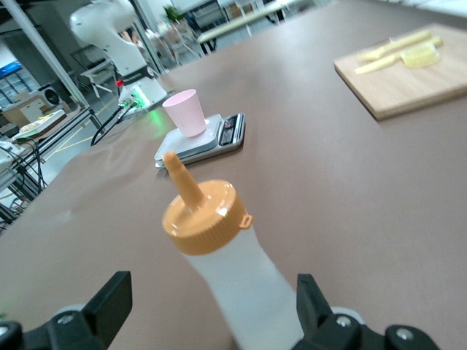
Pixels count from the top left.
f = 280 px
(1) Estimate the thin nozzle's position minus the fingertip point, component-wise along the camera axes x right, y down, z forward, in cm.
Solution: [-1.7, -4.9, 1.1]
